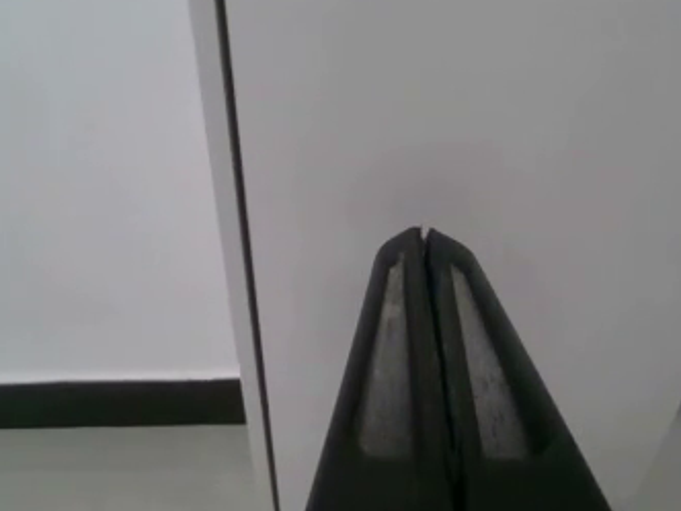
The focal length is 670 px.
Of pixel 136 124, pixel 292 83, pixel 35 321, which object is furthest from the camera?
pixel 35 321

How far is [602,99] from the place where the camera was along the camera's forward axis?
240 mm

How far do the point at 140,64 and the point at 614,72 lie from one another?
0.37m

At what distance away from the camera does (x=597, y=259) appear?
0.28 m

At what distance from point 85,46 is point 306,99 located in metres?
0.33

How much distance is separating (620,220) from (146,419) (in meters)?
0.59

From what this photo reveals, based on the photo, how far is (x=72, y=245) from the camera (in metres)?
0.60

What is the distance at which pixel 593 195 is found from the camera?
26.1 cm

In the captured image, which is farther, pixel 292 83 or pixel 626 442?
pixel 626 442

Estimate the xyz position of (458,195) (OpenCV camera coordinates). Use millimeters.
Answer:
(45, -23, 258)

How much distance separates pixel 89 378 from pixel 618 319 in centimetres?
56.5

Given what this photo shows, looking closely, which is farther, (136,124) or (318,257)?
(136,124)

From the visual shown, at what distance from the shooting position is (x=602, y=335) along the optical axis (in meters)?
0.30

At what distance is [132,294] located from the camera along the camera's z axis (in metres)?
0.64

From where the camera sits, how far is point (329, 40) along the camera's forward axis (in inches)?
8.88

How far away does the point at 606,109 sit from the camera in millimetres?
242

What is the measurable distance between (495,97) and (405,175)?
4.3 centimetres

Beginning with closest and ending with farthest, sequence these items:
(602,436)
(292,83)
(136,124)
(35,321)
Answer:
(292,83) < (602,436) < (136,124) < (35,321)

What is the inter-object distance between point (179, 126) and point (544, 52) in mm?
363

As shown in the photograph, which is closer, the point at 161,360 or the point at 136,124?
the point at 136,124

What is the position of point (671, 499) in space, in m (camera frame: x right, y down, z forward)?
(0.266, 0.196, 0.518)

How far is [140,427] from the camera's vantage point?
732 millimetres

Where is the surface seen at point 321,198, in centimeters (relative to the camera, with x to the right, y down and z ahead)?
(-0.7, -2.2, 25.8)
